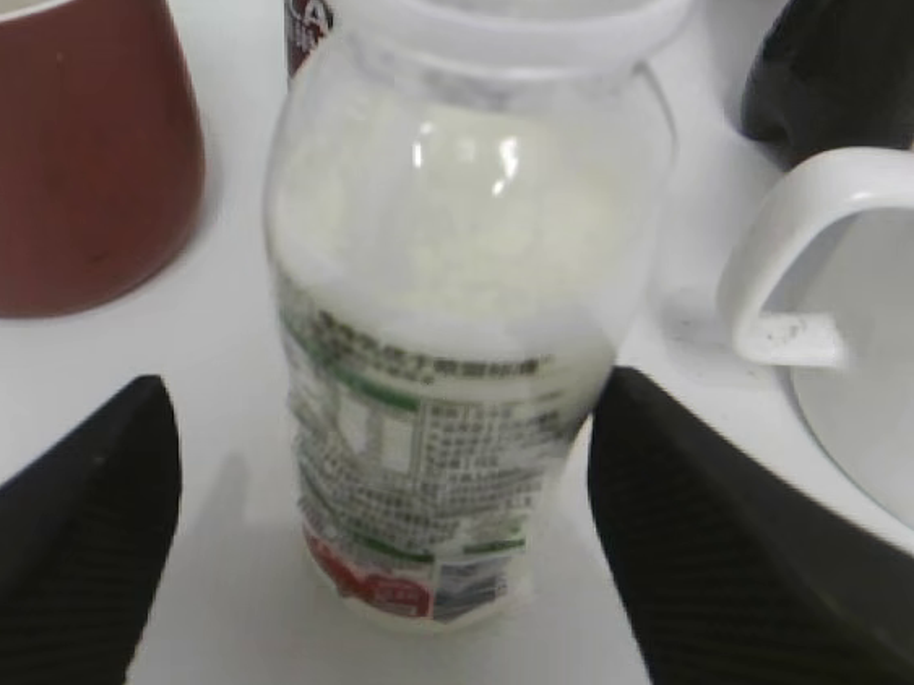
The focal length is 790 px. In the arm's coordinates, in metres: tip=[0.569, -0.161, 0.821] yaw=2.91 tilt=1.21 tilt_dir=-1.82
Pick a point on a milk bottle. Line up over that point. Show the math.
Milk bottle: at (460, 320)
Where the gripper would land: (390, 439)
Gap right in the picture ≈ 0.005 m
Gap up in the picture ≈ -0.008 m (measured in the arm's xy plane; from this camera angle, the point appears above the landing spot)
Picture right, in the arm's axes = (cos(yaw), sin(yaw)) = (cos(2.91), sin(2.91)) = (-0.973, 0.230)
Picture up, in the arm's axes = (-sin(yaw), cos(yaw)) = (-0.230, -0.973)
Move = gap right × picture right + gap up × picture up = 0.005 × (-0.973, 0.230) + (-0.008) × (-0.230, -0.973) = (-0.003, 0.009) m
Target = tip + move = (0.569, -0.161) + (-0.003, 0.009) = (0.566, -0.152) m
Distance to move = √((-0.003)² + 0.009²) = 0.009 m
Lined up already (within 0.02 m)? 0.009 < 0.02, so yes
